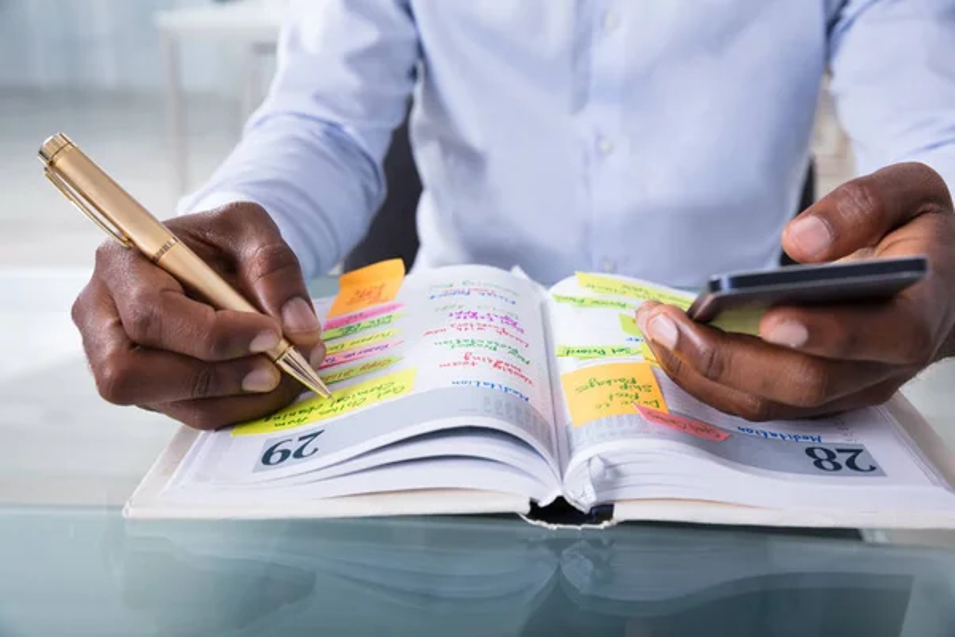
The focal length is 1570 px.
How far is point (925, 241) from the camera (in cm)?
58.1
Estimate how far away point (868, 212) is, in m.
0.582
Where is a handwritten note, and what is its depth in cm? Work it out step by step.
Position in the image: (331, 403)
Edge pixels: (233, 435), (414, 376)
Span in the image = √((414 − 233)² + (435 − 376)²) = 190 px
Physical span ≈ 7.0 cm
Depth = focal length × physical span / span in the image = 1570 × 7.0 / 190 = 57.8 cm
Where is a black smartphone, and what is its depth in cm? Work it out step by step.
Position in the image: (807, 285)
Edge pixels: (686, 311), (925, 269)
Span in the image = √((925 − 686)² + (311 − 269)²) = 243 px
Physical span ≈ 7.7 cm
Depth = focal length × physical span / span in the image = 1570 × 7.7 / 243 = 49.7 cm
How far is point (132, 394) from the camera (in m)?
0.559
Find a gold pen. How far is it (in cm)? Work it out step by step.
Position in the image: (152, 241)
Edge pixels: (43, 145), (330, 394)
Span in the image = √((330 − 43)² + (394 − 145)²) = 380 px
Physical span ≈ 13.9 cm
Depth = focal length × physical span / span in the image = 1570 × 13.9 / 380 = 57.4 cm
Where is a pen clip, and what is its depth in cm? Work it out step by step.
Position in the image: (85, 207)
Edge pixels: (43, 169), (131, 246)
Span in the image = √((131 − 43)² + (246 − 169)²) = 117 px
Physical span ≈ 4.3 cm
Depth = focal length × physical span / span in the image = 1570 × 4.3 / 117 = 57.7 cm
